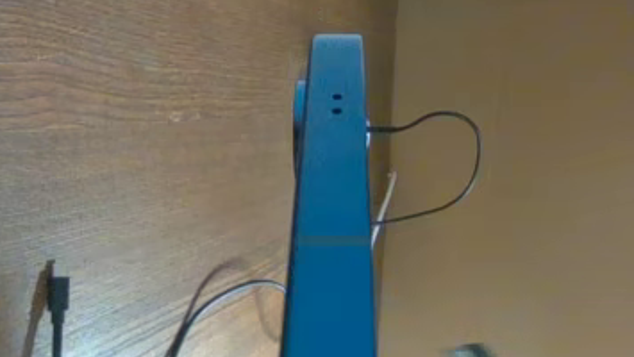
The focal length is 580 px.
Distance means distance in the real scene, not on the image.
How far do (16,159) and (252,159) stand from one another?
10.12 inches

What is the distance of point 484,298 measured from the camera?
0.997m

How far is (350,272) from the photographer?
0.082 m

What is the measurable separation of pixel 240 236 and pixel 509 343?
658mm

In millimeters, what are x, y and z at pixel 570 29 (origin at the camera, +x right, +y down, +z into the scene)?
(405, -237, 920)

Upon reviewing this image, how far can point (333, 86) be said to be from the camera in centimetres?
11.5

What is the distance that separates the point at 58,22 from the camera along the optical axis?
31.2 centimetres

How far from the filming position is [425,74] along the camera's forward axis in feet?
3.333

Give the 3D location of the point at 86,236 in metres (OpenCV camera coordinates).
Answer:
(-0.133, 0.034, 0.339)

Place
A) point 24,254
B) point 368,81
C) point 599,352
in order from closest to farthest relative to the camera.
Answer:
point 24,254, point 368,81, point 599,352

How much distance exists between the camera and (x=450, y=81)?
0.999 metres

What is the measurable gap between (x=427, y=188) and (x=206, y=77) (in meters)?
0.648

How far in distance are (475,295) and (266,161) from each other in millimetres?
593

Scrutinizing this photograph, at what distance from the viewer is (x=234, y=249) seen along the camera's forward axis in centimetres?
51.4

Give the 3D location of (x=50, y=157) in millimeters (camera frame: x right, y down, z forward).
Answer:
(-140, -10, 312)

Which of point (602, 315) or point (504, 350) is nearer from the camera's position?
point (602, 315)

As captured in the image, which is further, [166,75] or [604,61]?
[604,61]

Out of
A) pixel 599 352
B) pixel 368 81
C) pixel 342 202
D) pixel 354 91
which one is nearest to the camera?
pixel 342 202

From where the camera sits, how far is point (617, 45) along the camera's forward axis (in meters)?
0.894

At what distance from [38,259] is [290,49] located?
354mm

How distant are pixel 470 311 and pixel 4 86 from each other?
0.884 meters

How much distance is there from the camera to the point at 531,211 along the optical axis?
955mm

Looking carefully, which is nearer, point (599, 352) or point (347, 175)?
point (347, 175)
